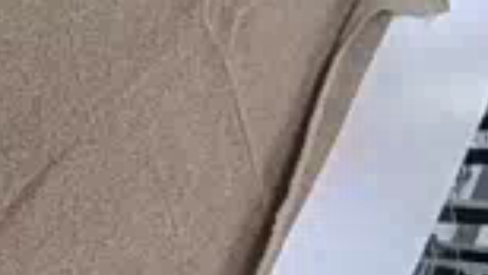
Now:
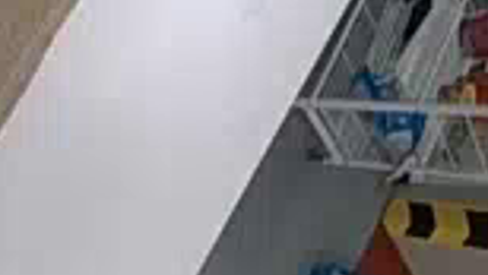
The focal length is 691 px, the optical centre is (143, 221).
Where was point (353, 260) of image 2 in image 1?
out of view
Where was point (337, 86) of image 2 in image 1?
out of view
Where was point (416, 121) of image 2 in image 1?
out of view
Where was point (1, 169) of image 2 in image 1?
out of view
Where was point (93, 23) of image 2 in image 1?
out of view
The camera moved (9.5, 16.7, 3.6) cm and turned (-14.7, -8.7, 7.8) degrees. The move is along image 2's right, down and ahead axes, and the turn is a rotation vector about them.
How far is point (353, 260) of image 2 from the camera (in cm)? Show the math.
In image 1: out of view, so can't triangulate
Depth by eye: about 218.0 cm
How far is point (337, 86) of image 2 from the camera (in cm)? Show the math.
In image 1: out of view, so can't triangulate
Depth by eye: about 188.6 cm
